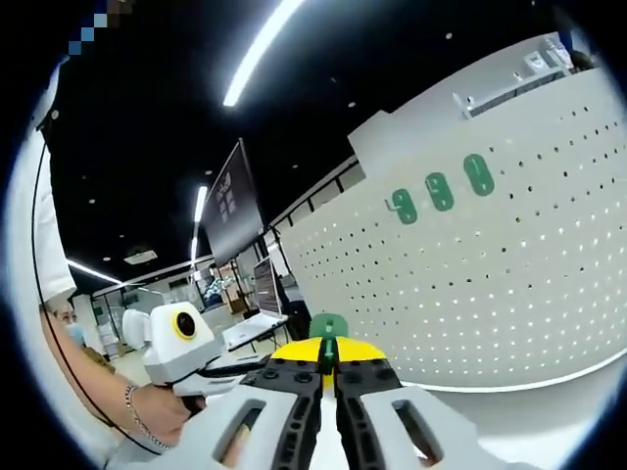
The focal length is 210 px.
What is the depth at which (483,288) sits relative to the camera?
187 millimetres

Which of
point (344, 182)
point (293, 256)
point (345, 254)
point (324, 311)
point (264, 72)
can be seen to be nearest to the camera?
point (345, 254)

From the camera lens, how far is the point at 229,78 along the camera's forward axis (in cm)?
133.8

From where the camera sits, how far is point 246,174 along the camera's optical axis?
629mm

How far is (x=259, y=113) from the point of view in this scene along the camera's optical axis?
1997 mm

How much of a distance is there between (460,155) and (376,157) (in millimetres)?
2815

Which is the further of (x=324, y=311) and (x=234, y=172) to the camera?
(x=234, y=172)

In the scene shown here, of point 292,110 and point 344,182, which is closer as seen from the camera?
point 292,110

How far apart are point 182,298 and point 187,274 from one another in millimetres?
633

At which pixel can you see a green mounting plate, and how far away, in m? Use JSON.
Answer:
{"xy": [329, 328], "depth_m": 0.121}

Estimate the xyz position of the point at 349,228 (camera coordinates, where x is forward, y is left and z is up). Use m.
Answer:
(0.321, -0.037, 0.018)

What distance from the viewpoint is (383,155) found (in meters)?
2.631

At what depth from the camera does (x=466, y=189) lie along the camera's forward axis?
181mm

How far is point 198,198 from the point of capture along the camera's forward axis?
2.878m

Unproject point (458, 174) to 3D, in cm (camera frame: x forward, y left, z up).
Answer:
(18.4, -14.4, 7.2)

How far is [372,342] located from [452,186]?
0.967 feet

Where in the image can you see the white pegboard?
[509,284]

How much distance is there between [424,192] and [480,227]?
7.8 cm

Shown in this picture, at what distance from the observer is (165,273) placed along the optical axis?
4.197 meters
